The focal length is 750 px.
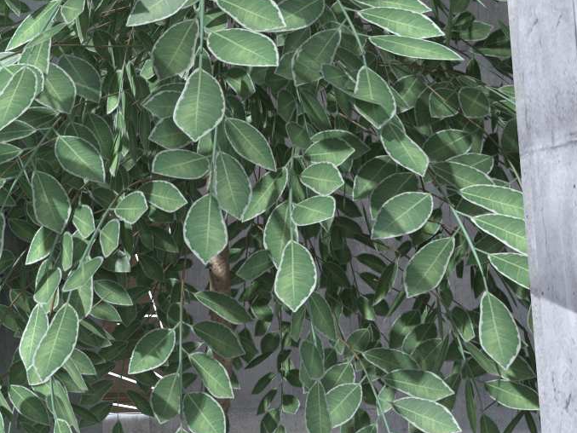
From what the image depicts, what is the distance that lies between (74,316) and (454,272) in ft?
11.7

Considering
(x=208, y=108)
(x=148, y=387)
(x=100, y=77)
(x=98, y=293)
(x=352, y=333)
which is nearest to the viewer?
(x=208, y=108)

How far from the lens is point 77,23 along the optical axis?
2.61 ft

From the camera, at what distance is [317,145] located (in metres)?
0.68

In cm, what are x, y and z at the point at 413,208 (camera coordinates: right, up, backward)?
(11, 1, -67)

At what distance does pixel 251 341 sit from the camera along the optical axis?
133 centimetres

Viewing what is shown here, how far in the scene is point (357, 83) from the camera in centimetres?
65

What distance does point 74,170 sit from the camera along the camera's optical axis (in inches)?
28.4

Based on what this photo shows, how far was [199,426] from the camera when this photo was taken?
2.04 ft

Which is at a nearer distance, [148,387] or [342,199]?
[148,387]

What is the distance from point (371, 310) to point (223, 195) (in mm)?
554

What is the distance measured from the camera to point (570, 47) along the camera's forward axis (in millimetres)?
614

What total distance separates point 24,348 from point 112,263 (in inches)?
18.2

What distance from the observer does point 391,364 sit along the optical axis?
733mm

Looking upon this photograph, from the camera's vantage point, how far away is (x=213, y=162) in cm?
64

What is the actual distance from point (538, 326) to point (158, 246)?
743 mm

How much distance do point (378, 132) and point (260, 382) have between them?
78 centimetres

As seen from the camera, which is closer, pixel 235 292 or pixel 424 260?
pixel 424 260

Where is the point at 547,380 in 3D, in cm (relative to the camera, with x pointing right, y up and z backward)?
(20, -13, -57)

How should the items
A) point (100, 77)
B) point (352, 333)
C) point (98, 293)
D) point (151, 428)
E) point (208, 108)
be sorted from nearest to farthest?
point (208, 108) → point (100, 77) → point (98, 293) → point (352, 333) → point (151, 428)

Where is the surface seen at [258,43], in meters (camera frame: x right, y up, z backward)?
(-0.02, 0.13, -0.59)

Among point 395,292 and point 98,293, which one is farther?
point 395,292

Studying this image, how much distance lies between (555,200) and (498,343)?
120 mm
